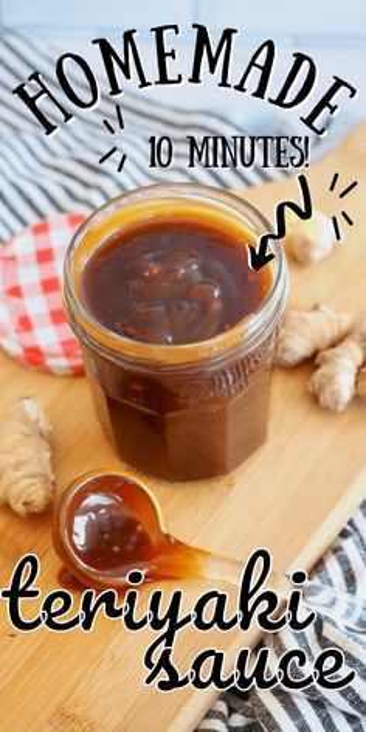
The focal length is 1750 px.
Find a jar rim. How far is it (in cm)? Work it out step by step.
Position in the image: (194, 349)
Endpoints: (65, 306), (286, 267)
Size in the image = √((286 - 65)² + (306 - 267)²) = 224 px
True size ≈ 8.0 cm
Depth = focal length × true size / size in the image = 1750 × 8.0 / 224 = 62.5 cm
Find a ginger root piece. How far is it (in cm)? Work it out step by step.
Position in the image: (309, 334)
Endpoints: (276, 352), (346, 314)
Size in the image = √((346 - 276)² + (352 - 314)²) = 80 px
True size ≈ 3.2 cm
Depth = focal length × true size / size in the image = 1750 × 3.2 / 80 = 70.0 cm
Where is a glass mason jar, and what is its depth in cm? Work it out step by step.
Position in the image: (179, 379)
Endpoints: (160, 186), (194, 478)
Size in the image = √((194 - 160)² + (478 - 186)²) = 294 px
True size ≈ 10.9 cm
Depth = focal length × true size / size in the image = 1750 × 10.9 / 294 = 64.9 cm
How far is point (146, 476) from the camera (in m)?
0.694
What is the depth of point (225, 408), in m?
0.653
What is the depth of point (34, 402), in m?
0.700
